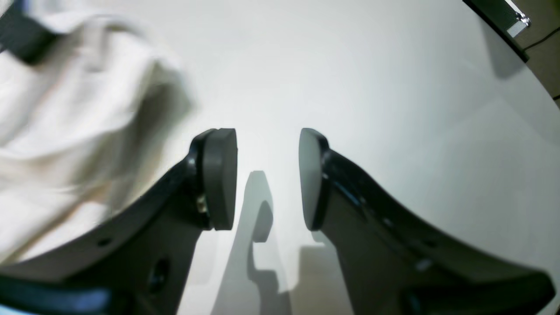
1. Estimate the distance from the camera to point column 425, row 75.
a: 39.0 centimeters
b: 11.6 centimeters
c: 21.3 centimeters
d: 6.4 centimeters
c
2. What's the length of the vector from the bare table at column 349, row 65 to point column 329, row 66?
1.9 centimeters
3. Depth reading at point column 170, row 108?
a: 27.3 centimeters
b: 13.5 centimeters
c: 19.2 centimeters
c
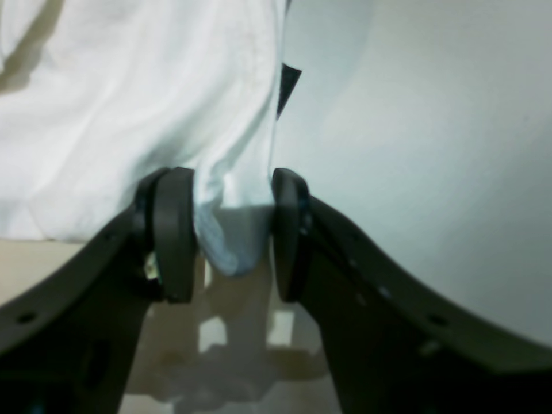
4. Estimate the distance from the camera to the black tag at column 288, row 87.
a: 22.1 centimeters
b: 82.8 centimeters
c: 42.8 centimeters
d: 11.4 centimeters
d
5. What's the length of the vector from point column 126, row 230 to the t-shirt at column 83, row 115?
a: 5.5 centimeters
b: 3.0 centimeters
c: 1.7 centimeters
a
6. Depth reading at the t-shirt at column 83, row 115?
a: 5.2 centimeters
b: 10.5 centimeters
b
